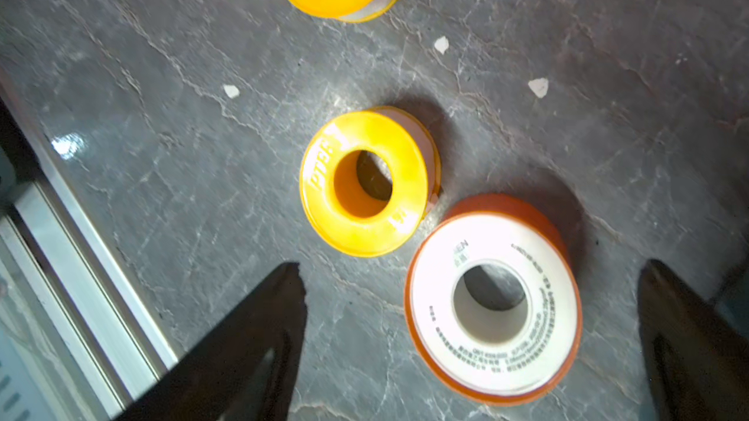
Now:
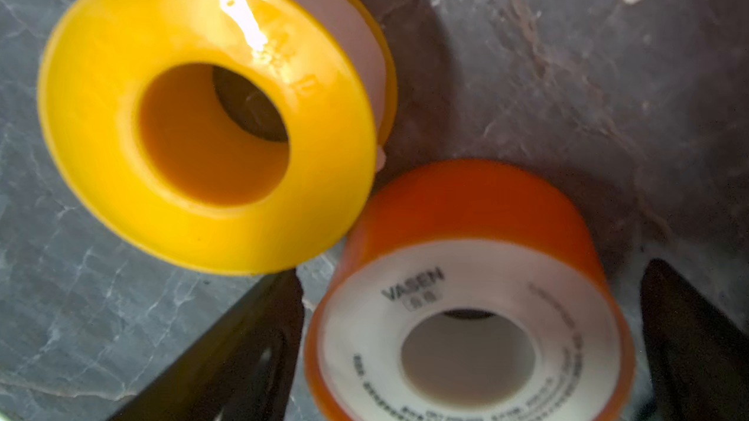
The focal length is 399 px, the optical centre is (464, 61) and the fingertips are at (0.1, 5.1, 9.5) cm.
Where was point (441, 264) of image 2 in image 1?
[466, 237]
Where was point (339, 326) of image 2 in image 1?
[419, 285]
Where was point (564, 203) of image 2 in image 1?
[537, 212]
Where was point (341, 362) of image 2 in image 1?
[422, 310]
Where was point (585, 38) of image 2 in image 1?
[525, 119]
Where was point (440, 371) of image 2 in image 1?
[478, 319]
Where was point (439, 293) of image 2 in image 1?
[467, 255]
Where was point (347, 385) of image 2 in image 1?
[426, 328]
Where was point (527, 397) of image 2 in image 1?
[529, 332]
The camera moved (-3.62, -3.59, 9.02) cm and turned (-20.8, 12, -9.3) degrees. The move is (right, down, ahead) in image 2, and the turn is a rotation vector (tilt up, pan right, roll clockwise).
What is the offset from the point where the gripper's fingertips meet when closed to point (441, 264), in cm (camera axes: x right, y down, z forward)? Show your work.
Same point in image 1: (466, 237)
Lens distortion: small
Without the rotation = (466, 237) rotated by (20.8, -12, 9.3) degrees = (368, 76)
Disparity in y = 76 - 264 = -188 px
Pixels from centre = 76 - 61 = 15 px
Depth = (focal length · move down - pixels from centre · move ahead) / disparity = (399 · (-3.59) - 15 · 9.02) / (-188) = (-1432.41 - 135.3) / (-188) = -1567.71 / (-188) = 8.3 cm
Right of the camera ≈ -0.5 cm
Down from the camera ≈ 3.9 cm
From the fingertips = (right, down, depth) - fingertips = (-0.5, 3.9, 8.3) - (0.1, 5.1, 9.5) = (-0.6, -1.2, -1.2) cm
Between the fingers? maybe
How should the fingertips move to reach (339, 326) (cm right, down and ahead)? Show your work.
Same point in image 1: (419, 285)
Lens distortion: small
Without the rotation = (419, 285) rotated by (20.8, -12, 9.3) degrees = (319, 112)
Disparity in y = 112 - 326 = -214 px
Pixels from centre = 112 - 61 = 51 px
Depth = (focal length · move down - pixels from centre · move ahead) / disparity = (399 · (-3.59) - 51 · 9.02) / (-214) = (-1432.41 - 460.02) / (-214) = -1892.43 / (-214) = 8.8 cm
Right of the camera ≈ -2.8 cm
Down from the camera ≈ 5.5 cm
From the fingertips = (right, down, depth) - fingertips = (-2.8, 5.5, 8.8) - (0.1, 5.1, 9.5) = (-2.9, 0.4, -0.7) cm
Between the fingers? maybe
